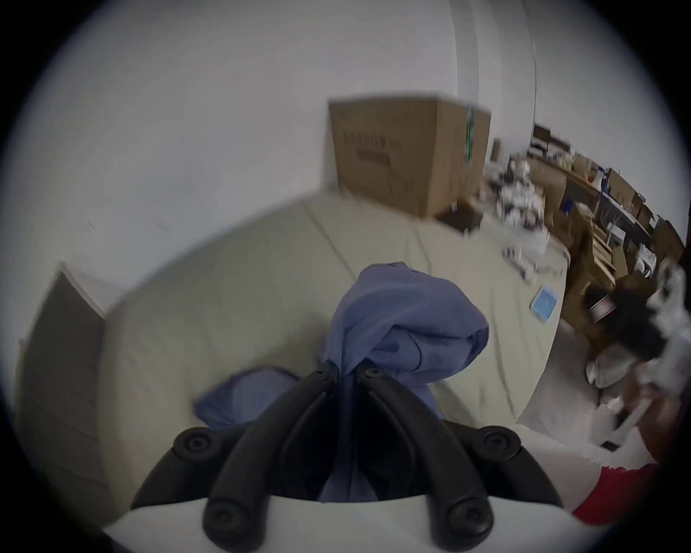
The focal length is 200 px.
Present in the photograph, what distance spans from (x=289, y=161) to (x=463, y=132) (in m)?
0.785

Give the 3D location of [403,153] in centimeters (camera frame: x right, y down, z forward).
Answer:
(21.5, -46.4, 65.6)

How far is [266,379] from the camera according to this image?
354 mm

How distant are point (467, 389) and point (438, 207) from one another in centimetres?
68.3

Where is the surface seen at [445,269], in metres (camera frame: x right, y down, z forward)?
(0.289, -0.023, 0.548)

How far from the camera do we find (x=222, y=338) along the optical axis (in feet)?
1.443

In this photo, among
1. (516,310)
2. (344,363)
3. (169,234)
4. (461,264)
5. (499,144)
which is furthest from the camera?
(499,144)

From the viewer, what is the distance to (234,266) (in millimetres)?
638

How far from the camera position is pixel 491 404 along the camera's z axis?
28.5cm

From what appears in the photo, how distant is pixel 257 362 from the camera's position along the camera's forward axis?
39.4 centimetres

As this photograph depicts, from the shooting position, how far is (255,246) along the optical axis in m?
0.711

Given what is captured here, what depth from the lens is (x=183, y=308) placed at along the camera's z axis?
1.708 ft

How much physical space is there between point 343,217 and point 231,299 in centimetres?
51.2

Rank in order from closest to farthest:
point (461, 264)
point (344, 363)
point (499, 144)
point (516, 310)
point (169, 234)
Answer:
1. point (344, 363)
2. point (516, 310)
3. point (461, 264)
4. point (169, 234)
5. point (499, 144)

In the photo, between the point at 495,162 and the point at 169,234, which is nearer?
the point at 169,234

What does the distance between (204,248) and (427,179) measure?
3.101ft

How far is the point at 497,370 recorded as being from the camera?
331 millimetres

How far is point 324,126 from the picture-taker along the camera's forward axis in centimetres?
86.1

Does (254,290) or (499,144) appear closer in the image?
(254,290)

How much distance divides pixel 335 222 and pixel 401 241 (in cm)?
27.0

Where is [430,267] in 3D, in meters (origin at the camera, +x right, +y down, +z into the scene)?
(0.243, -0.028, 0.558)

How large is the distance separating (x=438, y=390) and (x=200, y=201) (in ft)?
3.447

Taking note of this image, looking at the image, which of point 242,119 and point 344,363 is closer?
point 344,363
